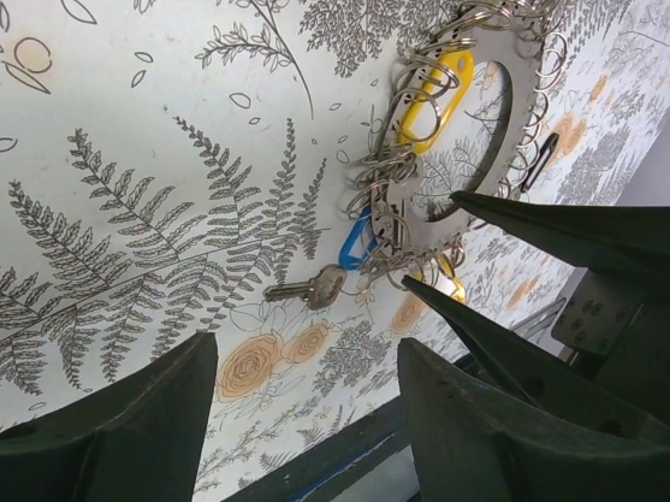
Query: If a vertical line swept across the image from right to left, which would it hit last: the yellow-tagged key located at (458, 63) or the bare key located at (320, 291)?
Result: The bare key
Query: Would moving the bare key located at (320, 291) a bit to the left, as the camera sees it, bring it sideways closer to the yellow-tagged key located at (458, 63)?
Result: No
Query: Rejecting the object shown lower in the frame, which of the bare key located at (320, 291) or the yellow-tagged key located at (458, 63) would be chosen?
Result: The yellow-tagged key
